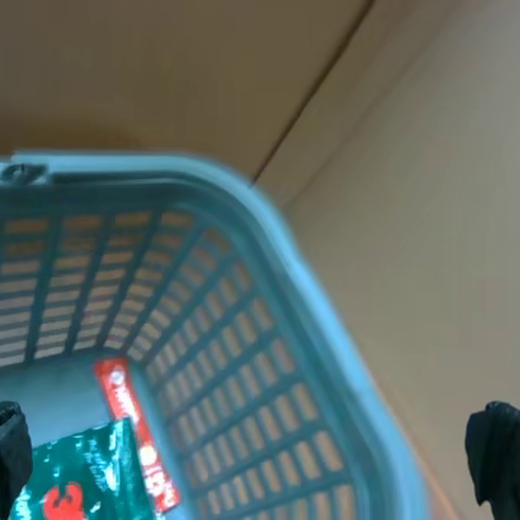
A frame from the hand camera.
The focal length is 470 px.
[INFO] forward end effector travel left to the green packet at (85,484): 202 mm
[INFO] Camera frame vertical offset sign from the tool axis for the green packet at (85,484): Down
[INFO] gripper lateral delta to the green packet at (85,484): Left by 145 mm
